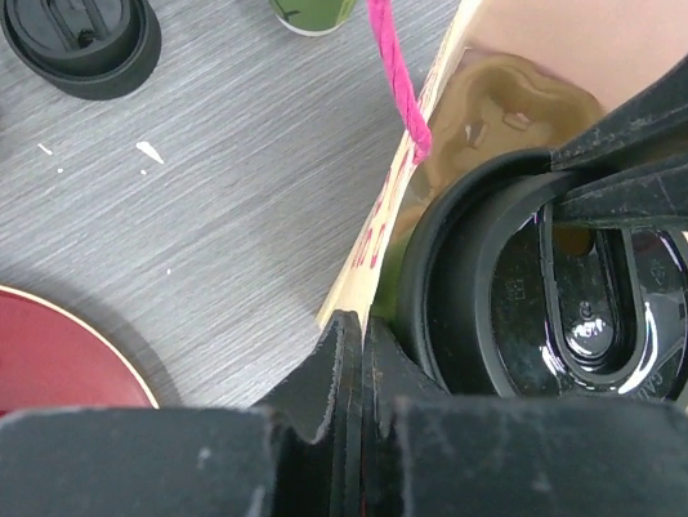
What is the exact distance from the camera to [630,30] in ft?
0.80

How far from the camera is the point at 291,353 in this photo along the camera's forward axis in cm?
37.4

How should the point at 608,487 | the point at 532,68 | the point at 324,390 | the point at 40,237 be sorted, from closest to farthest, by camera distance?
1. the point at 608,487
2. the point at 324,390
3. the point at 532,68
4. the point at 40,237

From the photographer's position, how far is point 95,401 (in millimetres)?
355

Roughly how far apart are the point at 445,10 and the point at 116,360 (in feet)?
1.15

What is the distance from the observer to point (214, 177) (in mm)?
372

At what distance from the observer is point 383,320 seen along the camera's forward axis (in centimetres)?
13.9

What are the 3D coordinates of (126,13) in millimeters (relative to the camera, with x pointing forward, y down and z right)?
(327, -155, -137)

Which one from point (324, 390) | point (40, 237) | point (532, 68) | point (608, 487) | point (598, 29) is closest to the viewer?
point (608, 487)

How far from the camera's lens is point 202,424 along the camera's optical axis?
0.03 m

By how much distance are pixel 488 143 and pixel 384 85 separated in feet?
0.30

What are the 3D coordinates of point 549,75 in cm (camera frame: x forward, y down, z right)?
(31.7, -11.7, 13.1)

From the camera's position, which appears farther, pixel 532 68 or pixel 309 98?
pixel 309 98

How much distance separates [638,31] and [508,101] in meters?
0.10

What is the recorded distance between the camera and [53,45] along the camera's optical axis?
1.059 ft

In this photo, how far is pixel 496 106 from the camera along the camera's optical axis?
1.147ft

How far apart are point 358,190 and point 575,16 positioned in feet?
0.59

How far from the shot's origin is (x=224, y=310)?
0.37m

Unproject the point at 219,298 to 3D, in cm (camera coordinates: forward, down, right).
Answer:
(37.0, 2.9, -8.9)

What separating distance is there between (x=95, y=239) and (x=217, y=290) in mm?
91

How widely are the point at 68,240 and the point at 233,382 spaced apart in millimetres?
152

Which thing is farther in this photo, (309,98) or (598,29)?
(309,98)
